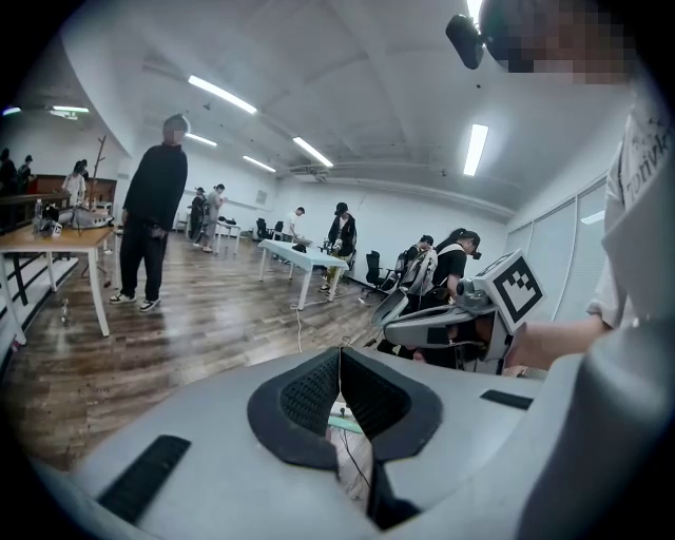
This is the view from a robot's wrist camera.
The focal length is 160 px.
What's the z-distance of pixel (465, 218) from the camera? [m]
~3.11m
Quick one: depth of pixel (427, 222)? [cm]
~359cm
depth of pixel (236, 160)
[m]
~4.77m
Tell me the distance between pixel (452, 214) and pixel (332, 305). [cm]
~350cm
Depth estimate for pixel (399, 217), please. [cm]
~396cm
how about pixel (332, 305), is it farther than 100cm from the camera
Yes
